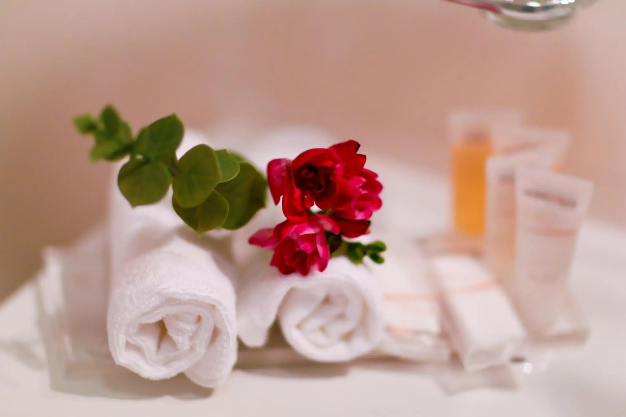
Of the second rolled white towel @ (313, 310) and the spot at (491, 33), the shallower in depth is the second rolled white towel @ (313, 310).
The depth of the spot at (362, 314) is 0.452 m.
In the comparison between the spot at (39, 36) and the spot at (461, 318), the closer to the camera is the spot at (461, 318).
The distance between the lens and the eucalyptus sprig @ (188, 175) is 0.428 m.
